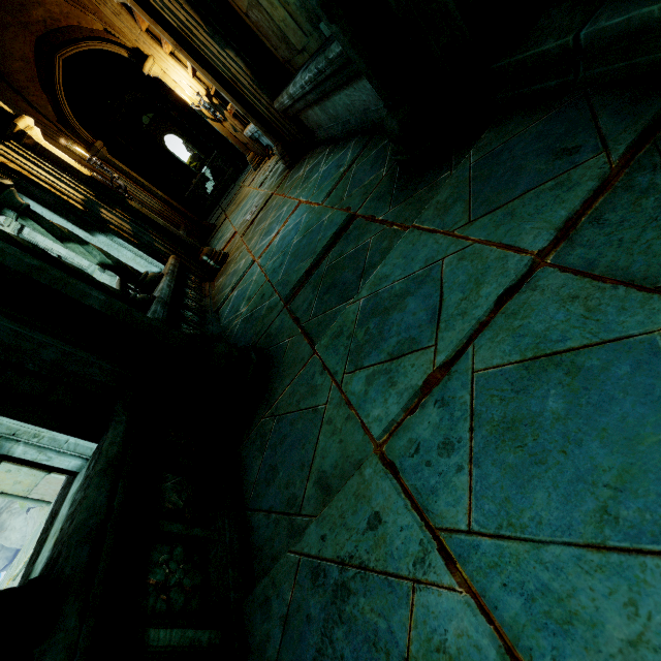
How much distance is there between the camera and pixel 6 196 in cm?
358

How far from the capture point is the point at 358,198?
2.96 meters

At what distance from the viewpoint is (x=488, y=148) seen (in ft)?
6.10

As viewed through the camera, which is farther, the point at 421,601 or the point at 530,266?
the point at 530,266

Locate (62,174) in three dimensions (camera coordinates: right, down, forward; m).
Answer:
(-3.86, -2.25, 4.75)

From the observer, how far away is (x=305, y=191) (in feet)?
14.2

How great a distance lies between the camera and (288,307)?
9.56 ft

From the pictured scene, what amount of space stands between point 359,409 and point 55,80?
10.3 meters

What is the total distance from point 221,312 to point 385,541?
385cm

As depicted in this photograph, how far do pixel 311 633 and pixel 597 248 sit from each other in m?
1.71

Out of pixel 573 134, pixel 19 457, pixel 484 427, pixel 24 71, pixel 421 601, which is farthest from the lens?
pixel 24 71

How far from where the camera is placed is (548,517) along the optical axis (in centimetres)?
89

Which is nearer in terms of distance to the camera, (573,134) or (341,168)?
(573,134)

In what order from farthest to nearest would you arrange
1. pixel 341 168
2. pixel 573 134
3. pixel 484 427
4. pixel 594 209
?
pixel 341 168, pixel 573 134, pixel 594 209, pixel 484 427

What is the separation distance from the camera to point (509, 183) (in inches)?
62.6

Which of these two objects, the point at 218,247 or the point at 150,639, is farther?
the point at 218,247

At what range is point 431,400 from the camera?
53.0 inches

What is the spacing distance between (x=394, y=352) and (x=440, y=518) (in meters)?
0.72

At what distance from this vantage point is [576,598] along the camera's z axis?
778 millimetres

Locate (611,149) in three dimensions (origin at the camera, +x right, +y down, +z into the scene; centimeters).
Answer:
(108, -70, 127)

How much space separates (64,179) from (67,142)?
13.9 ft

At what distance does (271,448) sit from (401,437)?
96 cm

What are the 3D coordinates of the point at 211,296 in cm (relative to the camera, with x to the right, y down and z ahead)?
(-188, -53, 521)
